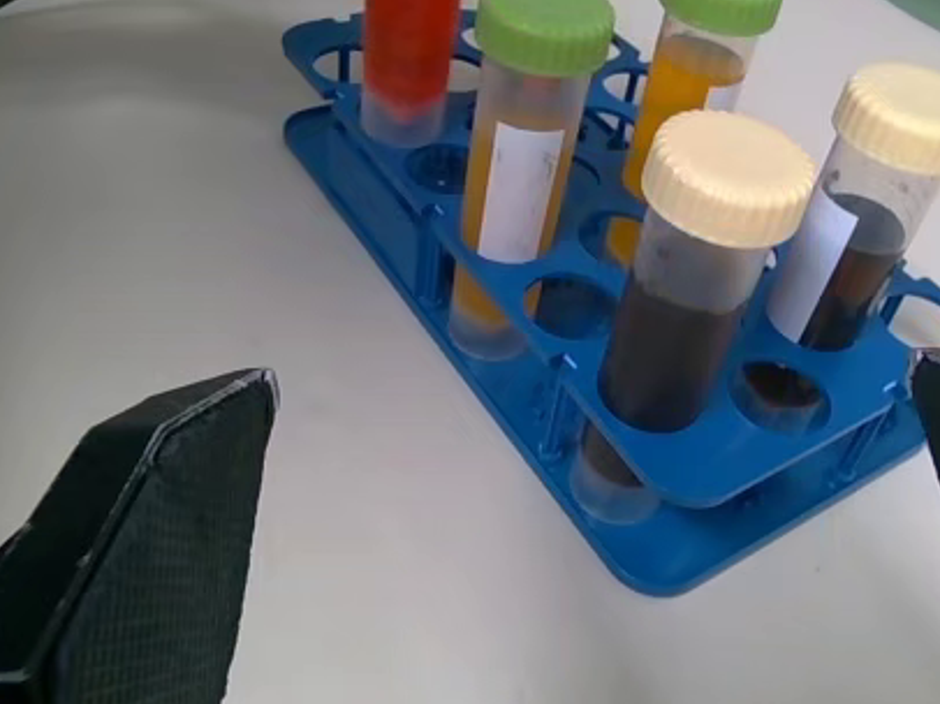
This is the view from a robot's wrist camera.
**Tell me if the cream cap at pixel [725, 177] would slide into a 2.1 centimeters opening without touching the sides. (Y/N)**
N

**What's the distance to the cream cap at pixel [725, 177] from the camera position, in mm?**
179

